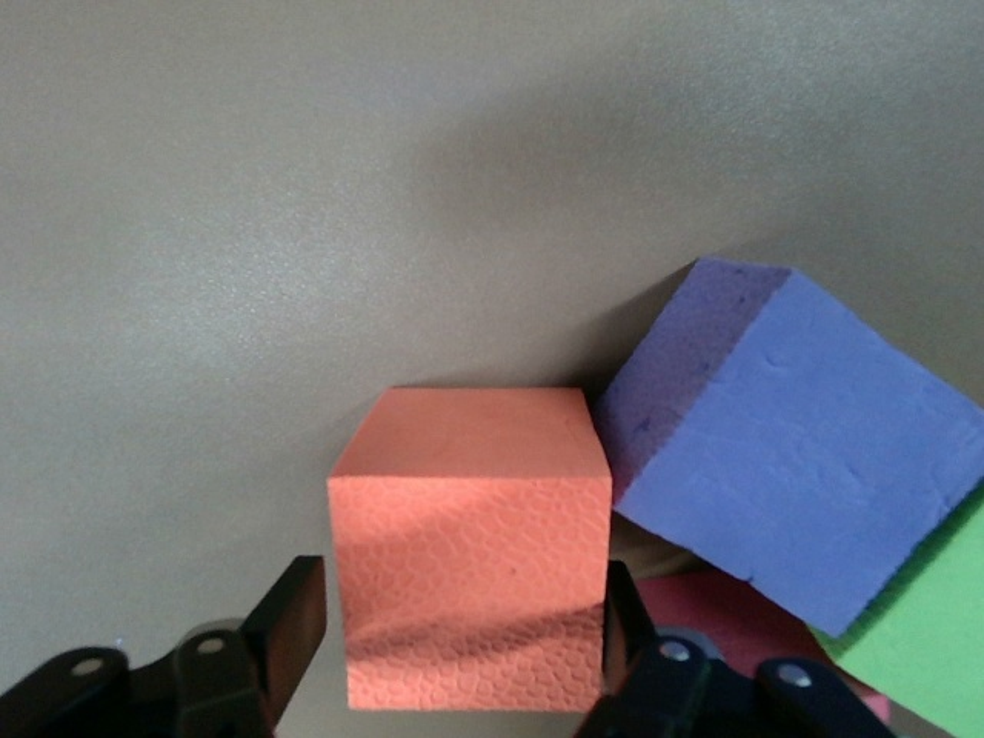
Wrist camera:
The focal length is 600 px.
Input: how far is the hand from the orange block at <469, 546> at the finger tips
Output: About 4.7 cm straight-line.
